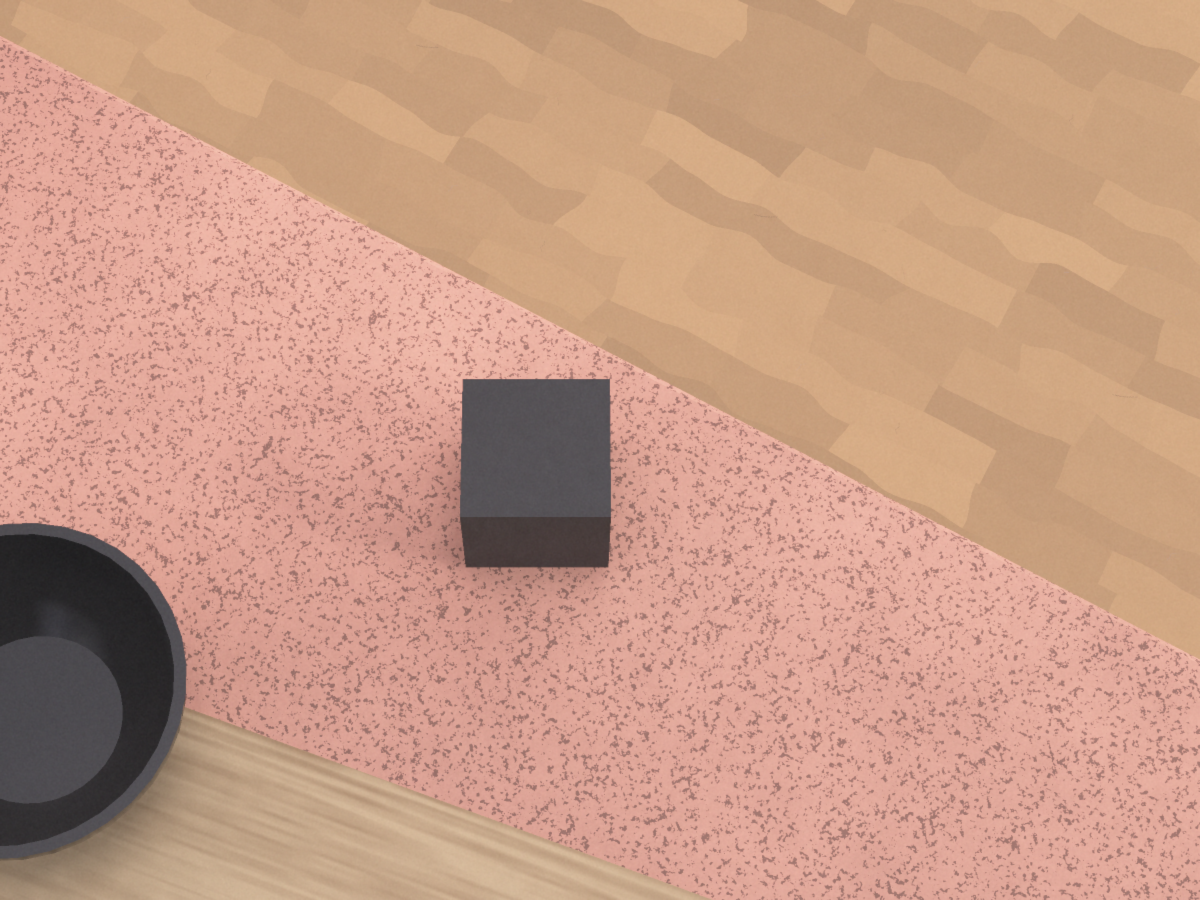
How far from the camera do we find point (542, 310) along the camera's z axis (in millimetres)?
1602

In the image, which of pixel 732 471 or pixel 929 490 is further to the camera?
pixel 929 490

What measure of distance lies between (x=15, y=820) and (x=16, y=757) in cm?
1.8

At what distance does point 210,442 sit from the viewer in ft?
2.064

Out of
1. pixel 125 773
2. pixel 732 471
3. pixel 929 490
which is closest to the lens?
pixel 125 773

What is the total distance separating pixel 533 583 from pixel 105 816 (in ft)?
0.416

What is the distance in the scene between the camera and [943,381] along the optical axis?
1.586 metres

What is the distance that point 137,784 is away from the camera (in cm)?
56.0

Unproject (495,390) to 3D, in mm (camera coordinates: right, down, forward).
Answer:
(-26, -15, 595)

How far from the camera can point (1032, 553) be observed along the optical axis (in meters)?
1.540

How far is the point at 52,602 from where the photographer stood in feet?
1.970

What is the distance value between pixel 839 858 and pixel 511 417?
0.138 meters

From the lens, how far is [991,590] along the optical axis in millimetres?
616

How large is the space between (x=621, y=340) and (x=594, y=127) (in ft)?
0.547

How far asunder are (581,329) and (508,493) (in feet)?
3.336

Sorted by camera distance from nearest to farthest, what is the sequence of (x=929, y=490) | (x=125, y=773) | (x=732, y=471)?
(x=125, y=773), (x=732, y=471), (x=929, y=490)

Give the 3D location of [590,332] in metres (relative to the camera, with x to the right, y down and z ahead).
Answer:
(-0.006, -0.080, 1.596)

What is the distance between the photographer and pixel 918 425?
61.95 inches

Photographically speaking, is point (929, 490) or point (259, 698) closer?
point (259, 698)

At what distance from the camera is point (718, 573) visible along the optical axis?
61.7 centimetres

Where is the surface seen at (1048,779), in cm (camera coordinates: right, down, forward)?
(11.4, 8.4, 59.7)

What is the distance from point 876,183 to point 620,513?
105.7cm

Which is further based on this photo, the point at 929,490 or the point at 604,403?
the point at 929,490
